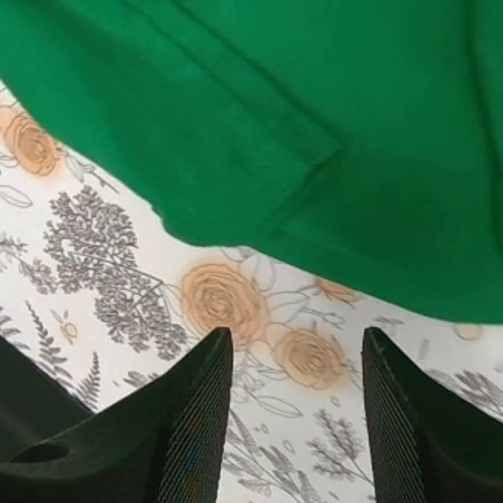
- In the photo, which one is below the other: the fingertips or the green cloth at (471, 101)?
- The fingertips.
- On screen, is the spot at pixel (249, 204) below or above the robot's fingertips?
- Above.
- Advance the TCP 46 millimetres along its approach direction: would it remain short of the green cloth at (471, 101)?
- Yep.
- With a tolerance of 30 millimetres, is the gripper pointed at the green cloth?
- Nope.
